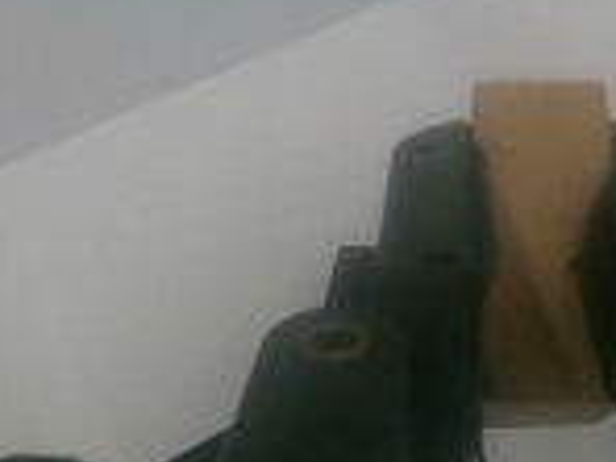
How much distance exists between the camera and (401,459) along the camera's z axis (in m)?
0.06

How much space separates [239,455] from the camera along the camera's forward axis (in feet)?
0.21

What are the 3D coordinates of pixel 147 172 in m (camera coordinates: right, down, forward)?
(-0.025, -0.010, 0.154)

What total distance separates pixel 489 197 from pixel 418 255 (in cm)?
1.8

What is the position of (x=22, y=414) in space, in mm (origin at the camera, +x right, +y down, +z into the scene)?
(-40, 26, 141)

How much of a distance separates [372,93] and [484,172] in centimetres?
6.2

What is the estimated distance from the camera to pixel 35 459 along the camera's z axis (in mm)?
69

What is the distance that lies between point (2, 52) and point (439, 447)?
0.390 ft

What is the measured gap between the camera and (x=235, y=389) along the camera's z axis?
0.14 meters

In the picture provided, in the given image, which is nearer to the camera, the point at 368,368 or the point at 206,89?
the point at 368,368

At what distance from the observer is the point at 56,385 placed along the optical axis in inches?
5.62

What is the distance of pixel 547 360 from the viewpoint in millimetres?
93

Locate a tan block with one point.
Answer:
(543,239)

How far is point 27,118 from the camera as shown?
0.16 meters

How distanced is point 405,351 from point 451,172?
2.8cm

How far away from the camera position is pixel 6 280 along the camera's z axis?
5.90 inches
